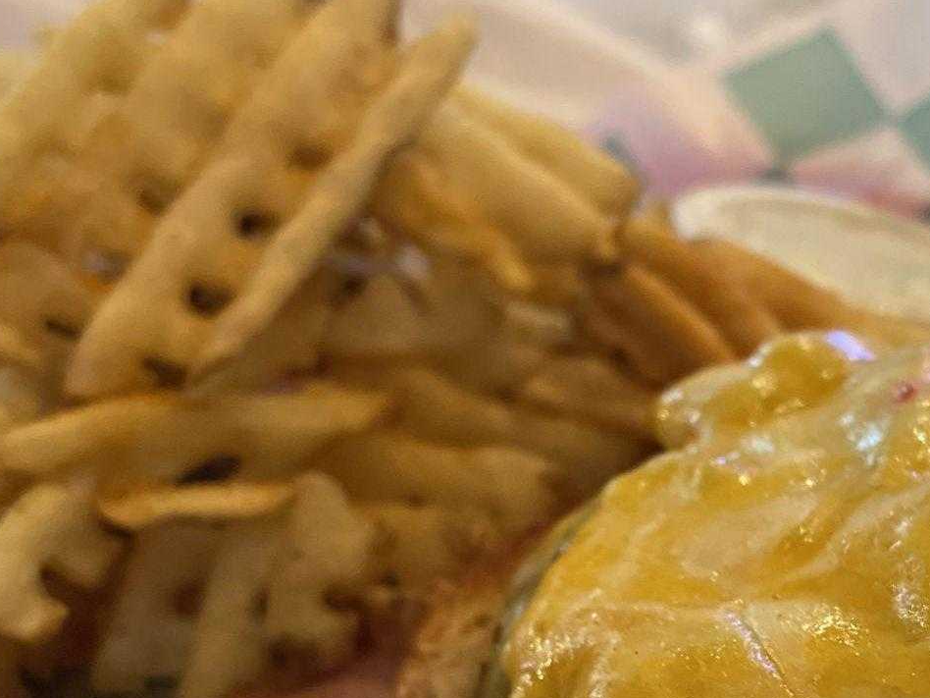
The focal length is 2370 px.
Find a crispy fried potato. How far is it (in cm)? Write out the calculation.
Location: (274, 178)
Opposite edges: (101, 394), (454, 21)
Span in pixels = √((454 - 101)² + (394 - 21)²) = 514 px
Real span ≈ 4.8 cm
Distance = focal length · real span / span in pixels = 2370 · 4.8 / 514 = 22.1 cm
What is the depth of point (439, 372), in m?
0.247
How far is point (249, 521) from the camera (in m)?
0.233
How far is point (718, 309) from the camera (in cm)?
24.7
